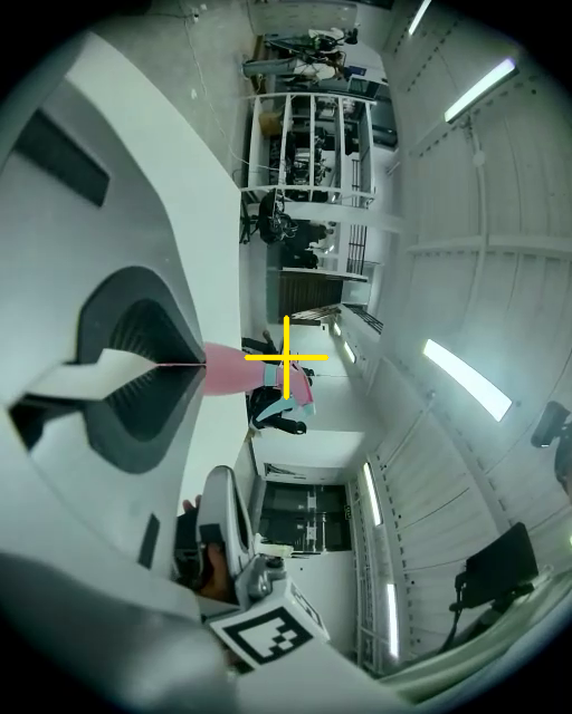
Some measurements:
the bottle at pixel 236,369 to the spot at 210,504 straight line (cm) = 15.0
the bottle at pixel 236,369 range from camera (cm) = 20.9
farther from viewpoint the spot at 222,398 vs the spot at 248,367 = spot at 222,398
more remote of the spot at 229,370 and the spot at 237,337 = spot at 237,337
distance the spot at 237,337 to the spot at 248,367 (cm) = 34.8
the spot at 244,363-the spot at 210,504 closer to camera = spot at 210,504
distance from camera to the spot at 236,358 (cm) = 21.5
